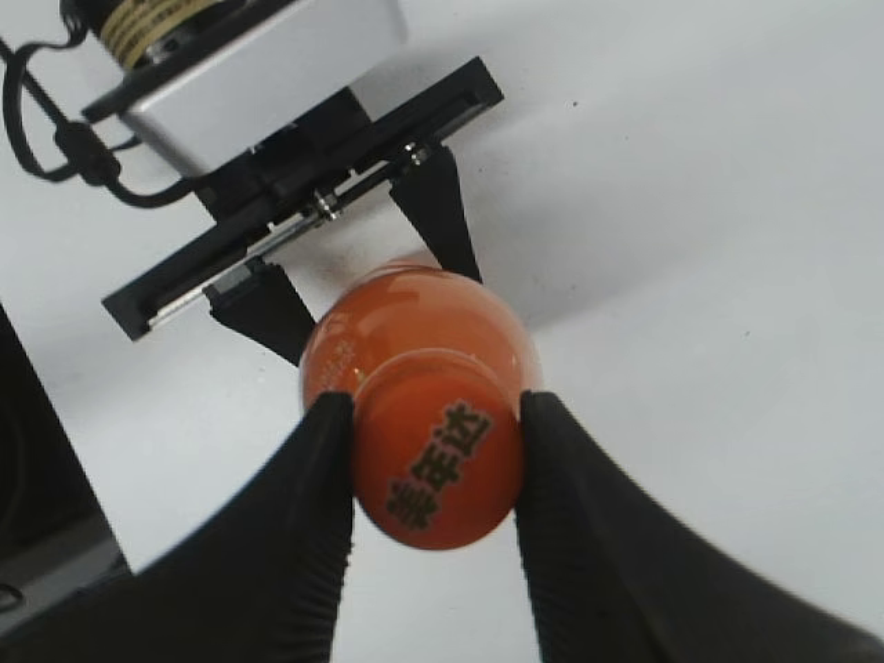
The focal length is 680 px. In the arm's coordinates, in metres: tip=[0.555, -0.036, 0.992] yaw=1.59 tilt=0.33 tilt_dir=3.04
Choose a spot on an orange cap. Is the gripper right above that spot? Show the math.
Orange cap: pixel (437, 466)
Spot straight below the gripper: (439, 448)
Gap right in the image ≈ -0.001 m
Gap up in the image ≈ 0.003 m
Image right, in the arm's axes = (cos(yaw), sin(yaw)) = (cos(1.59), sin(1.59)) = (-0.019, 1.000)
Image up, in the arm's axes = (-sin(yaw), cos(yaw)) = (-1.000, -0.019)
Move = gap right × image right + gap up × image up = -0.001 × (-0.019, 1.000) + 0.003 × (-1.000, -0.019) = (-0.003, -0.001) m
Goal = tip + move = (0.555, -0.036) + (-0.003, -0.001) = (0.552, -0.037) m
Distance to move = √((-0.003)² + (-0.001)²) = 0.003 m
Lined up (within 0.02 m)? 0.003 < 0.02, so yes
